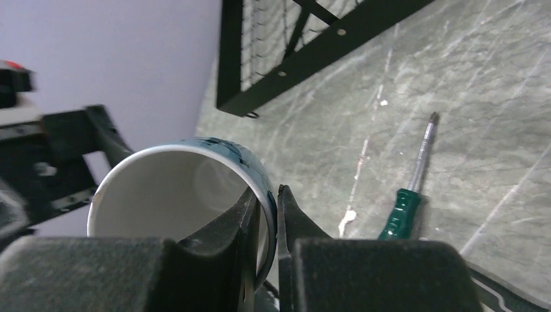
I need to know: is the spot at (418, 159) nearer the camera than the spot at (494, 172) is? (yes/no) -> no
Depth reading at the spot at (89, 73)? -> 61.4 cm
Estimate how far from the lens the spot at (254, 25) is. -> 52.6 cm
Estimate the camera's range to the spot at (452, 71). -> 25.2 cm
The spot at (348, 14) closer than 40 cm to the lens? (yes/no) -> yes
